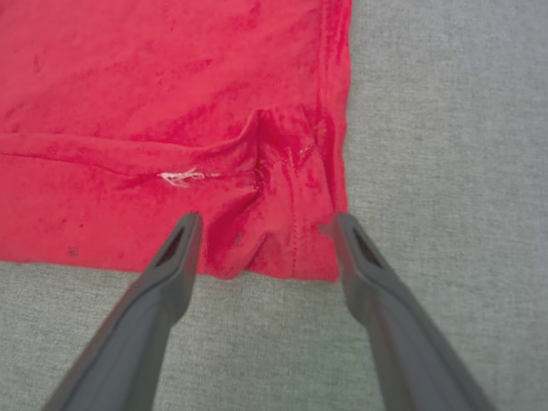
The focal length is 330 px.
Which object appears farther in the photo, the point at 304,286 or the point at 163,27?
the point at 163,27

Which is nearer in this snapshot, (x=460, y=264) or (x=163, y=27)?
(x=460, y=264)

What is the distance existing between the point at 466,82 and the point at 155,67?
6.64 inches

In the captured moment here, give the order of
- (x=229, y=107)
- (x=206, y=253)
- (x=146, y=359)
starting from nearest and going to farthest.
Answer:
(x=146, y=359), (x=206, y=253), (x=229, y=107)

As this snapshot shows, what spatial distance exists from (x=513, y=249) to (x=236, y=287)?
0.127m

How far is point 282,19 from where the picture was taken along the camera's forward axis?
181mm

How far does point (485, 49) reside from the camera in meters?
0.186

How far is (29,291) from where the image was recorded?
14.6 centimetres

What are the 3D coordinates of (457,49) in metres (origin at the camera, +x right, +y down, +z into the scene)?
(0.103, -0.088, 0.186)

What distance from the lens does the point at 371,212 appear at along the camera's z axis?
155 mm

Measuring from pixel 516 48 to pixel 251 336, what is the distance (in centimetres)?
21.3

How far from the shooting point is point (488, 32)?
0.626 ft

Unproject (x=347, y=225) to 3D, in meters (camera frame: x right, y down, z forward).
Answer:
(0.022, 0.006, 0.099)

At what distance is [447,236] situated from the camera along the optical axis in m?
0.153

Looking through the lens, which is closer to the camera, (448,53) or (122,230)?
(122,230)

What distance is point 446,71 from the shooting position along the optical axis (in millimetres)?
180

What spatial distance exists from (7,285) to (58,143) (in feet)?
0.233

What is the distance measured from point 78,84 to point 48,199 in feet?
0.220

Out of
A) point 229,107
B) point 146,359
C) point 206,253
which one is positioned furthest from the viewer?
point 229,107

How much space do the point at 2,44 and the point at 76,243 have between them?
14.1 centimetres

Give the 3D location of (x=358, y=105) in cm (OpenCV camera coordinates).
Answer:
(4.4, -5.2, 17.2)

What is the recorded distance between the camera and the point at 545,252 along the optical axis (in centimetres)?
15.2

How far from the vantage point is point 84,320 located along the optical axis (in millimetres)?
143
